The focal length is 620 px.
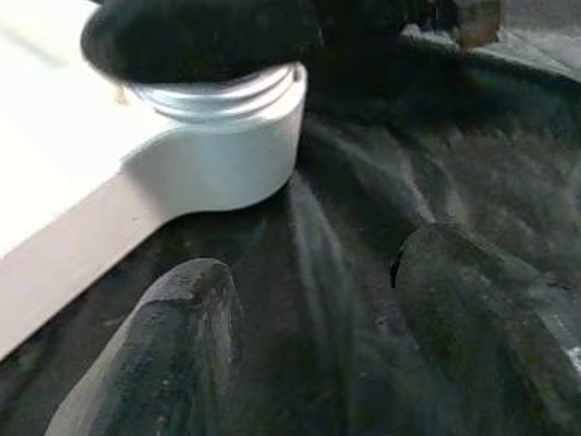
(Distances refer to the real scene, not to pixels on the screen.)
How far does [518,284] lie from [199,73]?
0.075 metres

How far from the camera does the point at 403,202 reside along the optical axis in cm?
16.4

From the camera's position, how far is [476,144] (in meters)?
0.183

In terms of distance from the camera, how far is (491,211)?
0.164 metres

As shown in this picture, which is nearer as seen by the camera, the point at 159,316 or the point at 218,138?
the point at 159,316

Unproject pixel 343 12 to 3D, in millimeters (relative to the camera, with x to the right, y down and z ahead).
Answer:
(10, -39, 115)

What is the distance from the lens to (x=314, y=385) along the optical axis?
12.7 centimetres

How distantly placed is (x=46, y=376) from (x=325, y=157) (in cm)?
9.4

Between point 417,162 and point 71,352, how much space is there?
0.346 feet

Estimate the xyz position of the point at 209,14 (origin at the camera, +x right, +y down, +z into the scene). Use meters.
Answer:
(-0.015, -0.038, 0.111)

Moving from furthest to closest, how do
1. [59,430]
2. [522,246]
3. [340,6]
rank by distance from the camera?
[522,246], [340,6], [59,430]

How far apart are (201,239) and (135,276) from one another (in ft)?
0.064

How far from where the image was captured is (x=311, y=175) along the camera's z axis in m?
0.173

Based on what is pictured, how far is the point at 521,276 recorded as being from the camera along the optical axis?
7.7cm

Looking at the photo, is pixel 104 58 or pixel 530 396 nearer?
pixel 530 396

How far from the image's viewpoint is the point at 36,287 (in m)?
0.127

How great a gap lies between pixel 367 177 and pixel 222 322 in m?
0.093

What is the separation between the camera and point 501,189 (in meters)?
0.170

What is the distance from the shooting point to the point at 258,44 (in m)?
0.116

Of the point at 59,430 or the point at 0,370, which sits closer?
the point at 59,430

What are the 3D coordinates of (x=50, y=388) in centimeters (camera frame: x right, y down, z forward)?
(-4.9, 3.5, 12.5)

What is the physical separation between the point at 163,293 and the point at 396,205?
0.307 ft

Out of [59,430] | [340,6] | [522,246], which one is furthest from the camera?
[522,246]
